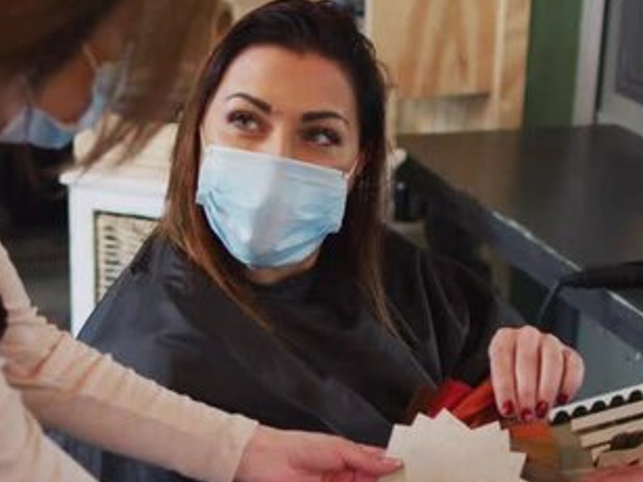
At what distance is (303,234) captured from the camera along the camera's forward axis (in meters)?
1.65

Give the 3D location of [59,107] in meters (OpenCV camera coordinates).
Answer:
(-0.17, -0.09, 0.96)

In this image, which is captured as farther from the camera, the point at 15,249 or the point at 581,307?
the point at 15,249

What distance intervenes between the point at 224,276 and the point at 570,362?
1.33ft

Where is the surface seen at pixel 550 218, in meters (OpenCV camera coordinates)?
(0.35, -0.04, 2.23)

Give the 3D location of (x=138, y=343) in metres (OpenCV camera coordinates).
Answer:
(-0.20, 0.11, 1.61)

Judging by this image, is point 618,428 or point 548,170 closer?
point 618,428

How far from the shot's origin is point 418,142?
8.75 ft

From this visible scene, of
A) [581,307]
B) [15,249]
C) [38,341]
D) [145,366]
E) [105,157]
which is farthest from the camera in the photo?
[15,249]

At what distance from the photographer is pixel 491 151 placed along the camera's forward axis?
2.62m

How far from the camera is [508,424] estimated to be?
1411mm

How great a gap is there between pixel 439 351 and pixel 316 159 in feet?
0.97

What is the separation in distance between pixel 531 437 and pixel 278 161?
45 centimetres

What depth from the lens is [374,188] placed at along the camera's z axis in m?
1.76

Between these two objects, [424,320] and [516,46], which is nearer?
[424,320]

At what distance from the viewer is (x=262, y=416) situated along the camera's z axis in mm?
1563

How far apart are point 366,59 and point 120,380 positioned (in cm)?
59

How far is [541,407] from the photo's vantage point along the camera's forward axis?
152cm

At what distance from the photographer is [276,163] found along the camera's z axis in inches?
64.1

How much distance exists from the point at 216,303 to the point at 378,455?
0.39 meters

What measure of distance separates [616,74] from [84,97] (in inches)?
77.2

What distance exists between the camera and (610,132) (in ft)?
9.05

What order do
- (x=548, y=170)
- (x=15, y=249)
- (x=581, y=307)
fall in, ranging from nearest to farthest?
(x=581, y=307)
(x=548, y=170)
(x=15, y=249)
